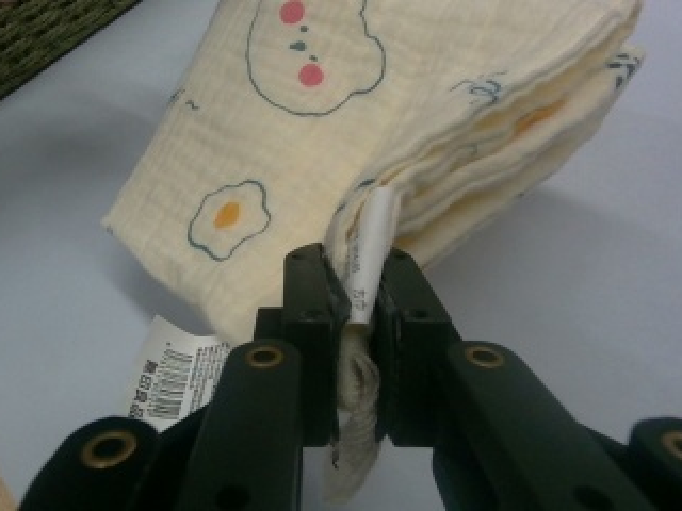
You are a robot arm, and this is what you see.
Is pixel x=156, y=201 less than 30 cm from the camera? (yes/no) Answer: Yes.
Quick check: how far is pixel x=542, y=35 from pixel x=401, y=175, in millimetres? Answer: Around 51 mm.
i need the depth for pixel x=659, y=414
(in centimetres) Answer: Around 14.6 cm.
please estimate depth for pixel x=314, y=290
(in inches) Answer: Around 3.4 in.
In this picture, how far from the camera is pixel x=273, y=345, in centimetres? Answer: Around 7.3 cm.
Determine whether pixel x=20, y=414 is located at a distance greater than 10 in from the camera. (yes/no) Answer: No.
